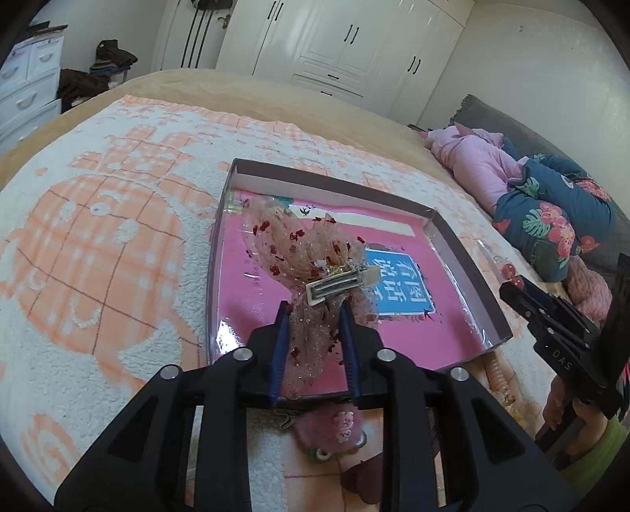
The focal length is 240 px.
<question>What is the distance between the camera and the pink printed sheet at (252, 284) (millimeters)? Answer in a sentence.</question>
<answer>The pink printed sheet at (252, 284) is at a depth of 181 millimeters.</answer>
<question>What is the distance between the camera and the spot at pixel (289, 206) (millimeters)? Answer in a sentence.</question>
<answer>The spot at pixel (289, 206) is at a depth of 267 millimeters.</answer>
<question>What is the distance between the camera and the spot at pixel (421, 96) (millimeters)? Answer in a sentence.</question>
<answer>The spot at pixel (421, 96) is at a depth of 2244 millimeters.</answer>
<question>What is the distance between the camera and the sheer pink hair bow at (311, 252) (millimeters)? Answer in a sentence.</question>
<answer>The sheer pink hair bow at (311, 252) is at a depth of 124 millimeters.</answer>
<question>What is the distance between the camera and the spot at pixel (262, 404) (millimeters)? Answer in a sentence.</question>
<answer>The spot at pixel (262, 404) is at a depth of 63 millimeters.</answer>
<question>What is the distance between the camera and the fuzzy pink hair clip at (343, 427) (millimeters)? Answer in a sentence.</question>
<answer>The fuzzy pink hair clip at (343, 427) is at a depth of 99 millimeters.</answer>
